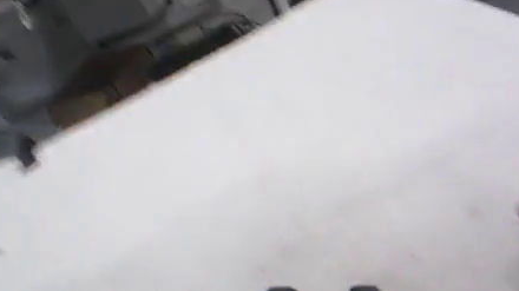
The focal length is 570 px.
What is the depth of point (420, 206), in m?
0.425
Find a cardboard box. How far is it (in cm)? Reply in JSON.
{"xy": [109, 77], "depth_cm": 217.8}
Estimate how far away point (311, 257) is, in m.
0.423
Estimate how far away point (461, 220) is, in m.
0.402
